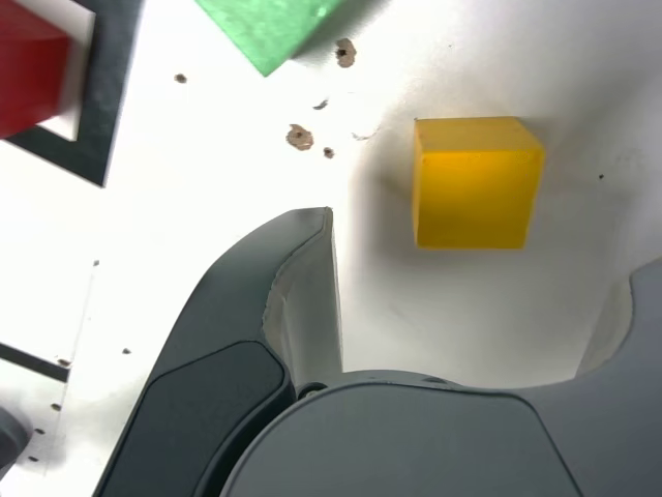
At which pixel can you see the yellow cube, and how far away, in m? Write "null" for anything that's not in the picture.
[476, 181], 0.13 m
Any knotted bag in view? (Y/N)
N
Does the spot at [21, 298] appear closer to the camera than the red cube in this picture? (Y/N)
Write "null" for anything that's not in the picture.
N
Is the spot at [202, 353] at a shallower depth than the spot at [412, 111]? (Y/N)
Y
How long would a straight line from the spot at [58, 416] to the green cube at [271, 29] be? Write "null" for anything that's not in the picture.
0.37 m
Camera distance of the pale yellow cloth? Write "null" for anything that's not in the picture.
null
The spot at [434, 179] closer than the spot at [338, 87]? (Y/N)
Y
